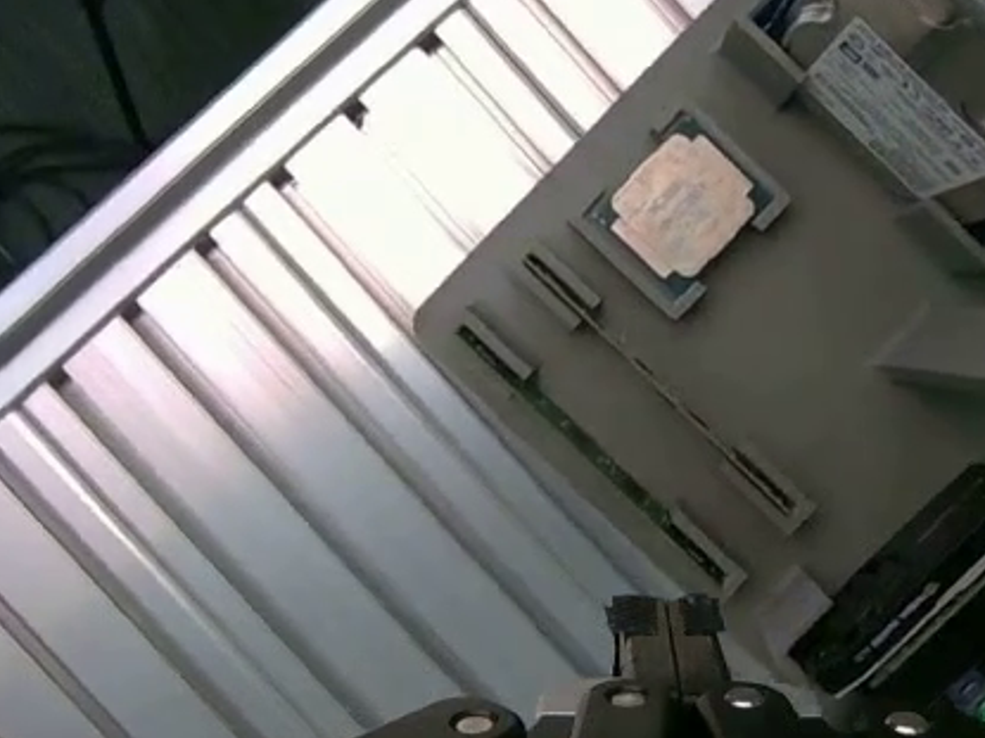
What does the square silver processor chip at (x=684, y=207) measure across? 4.9cm
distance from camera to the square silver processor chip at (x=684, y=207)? 34.6cm
